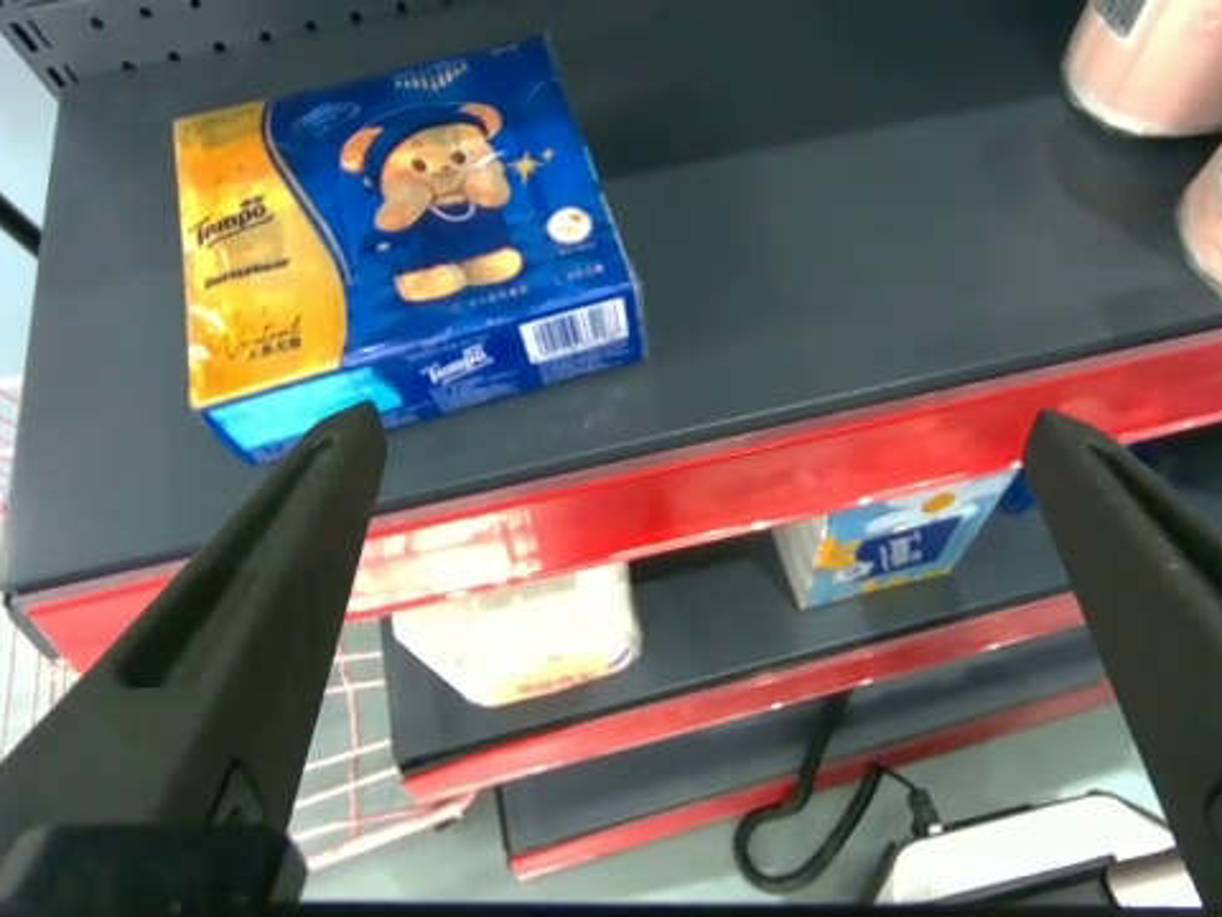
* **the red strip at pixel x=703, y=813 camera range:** 106.8 cm
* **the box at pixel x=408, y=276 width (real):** 15.4 cm
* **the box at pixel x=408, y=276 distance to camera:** 29.6 cm
